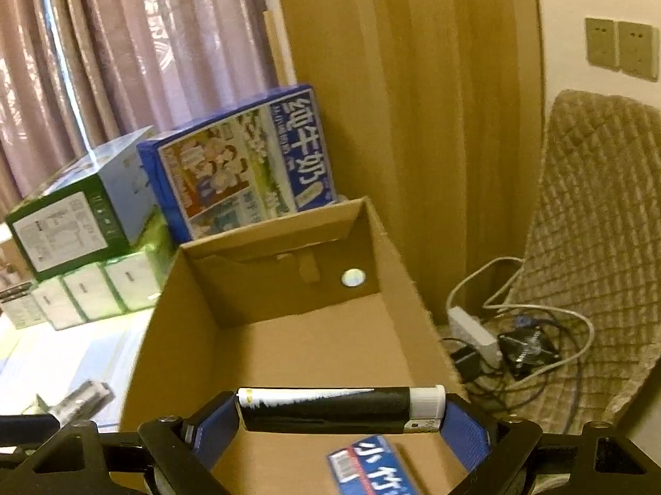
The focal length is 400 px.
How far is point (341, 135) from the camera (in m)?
0.677
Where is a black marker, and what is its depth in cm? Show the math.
Location: (271, 410)
Edge pixels: (341, 388), (341, 433)
Size in the image = 433 − 388 = 45 px
True size ≈ 1.6 cm
Distance from the camera = focal length × true size / size in the image = 400 × 1.6 / 45 = 14.2 cm
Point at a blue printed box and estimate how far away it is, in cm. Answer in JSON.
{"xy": [247, 163], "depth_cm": 54.9}
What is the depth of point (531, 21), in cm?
57.0
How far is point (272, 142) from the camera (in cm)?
56.4
